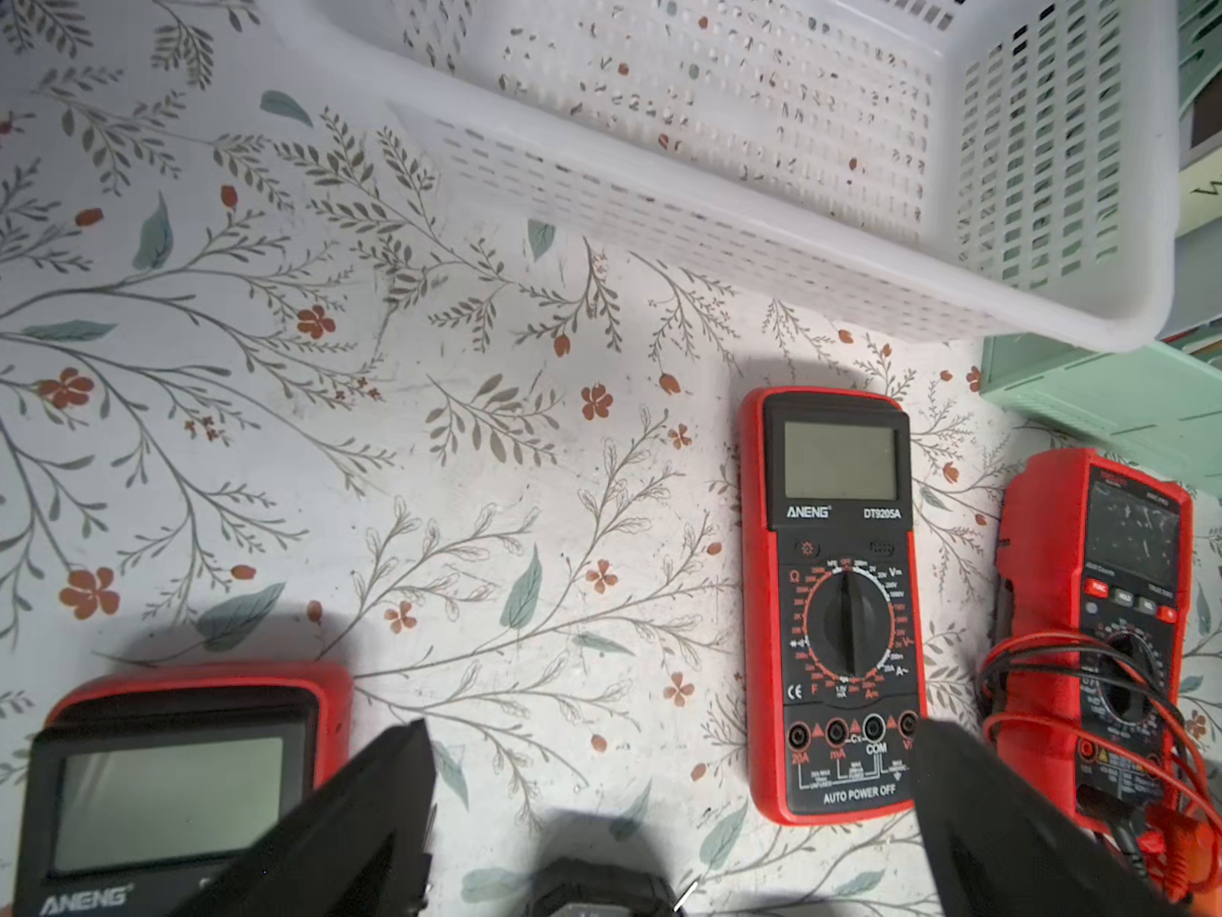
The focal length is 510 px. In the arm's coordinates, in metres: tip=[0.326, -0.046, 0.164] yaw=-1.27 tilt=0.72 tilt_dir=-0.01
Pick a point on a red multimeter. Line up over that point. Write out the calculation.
Red multimeter: pixel (837, 604)
Going straight down, the gripper lands at: (580, 643)
Offset right in the picture ≈ 0.116 m
Offset up in the picture ≈ 0.016 m
Picture right, in the arm's axes = (cos(yaw), sin(yaw)) = (cos(-1.27), sin(-1.27)) = (0.296, -0.955)
Picture up, in the arm's axes = (-sin(yaw), cos(yaw)) = (0.955, 0.296)
Move = offset right * picture right + offset up * picture up = 0.116 * (0.296, -0.955) + 0.016 * (0.955, 0.296) = (0.050, -0.106) m
Goal = tip + move = (0.326, -0.046) + (0.050, -0.106) = (0.376, -0.152) m
Length of the move = sqrt(0.050^2 + (-0.106)^2) = 0.117 m
Lined up before the move (within 0.02 m)? 0.117 >= 0.02, so no
